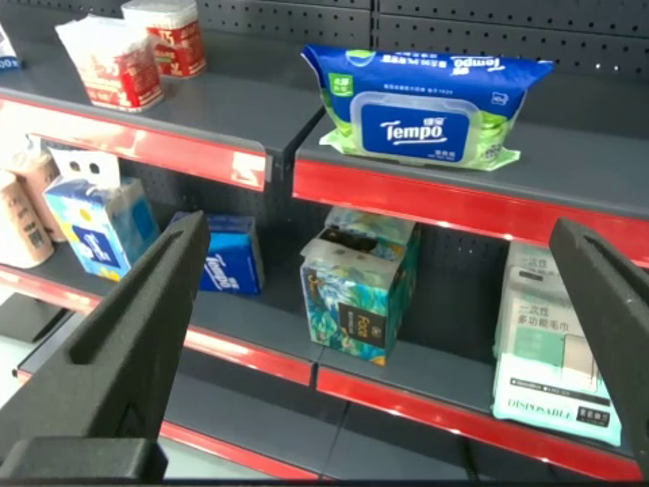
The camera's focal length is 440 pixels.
Input: How far into the scene is the spot at pixel (348,288), counting from the camera (m)? Reply in plain English.
Output: About 0.584 m from the camera.
Input: What's the distance from my viewpoint to the spot at pixel (464,242) (m)? Reply in plain English.
Output: Estimated at 0.784 m.
Input: Report the depth value at the spot at pixel (258,106). (in m) Reply in plain English.
Output: Around 0.505 m.
Input: What's the straight distance from the spot at pixel (464,242) over to the spot at pixel (348,288) (m)? Reply in plain English.
Output: Approximately 0.304 m.
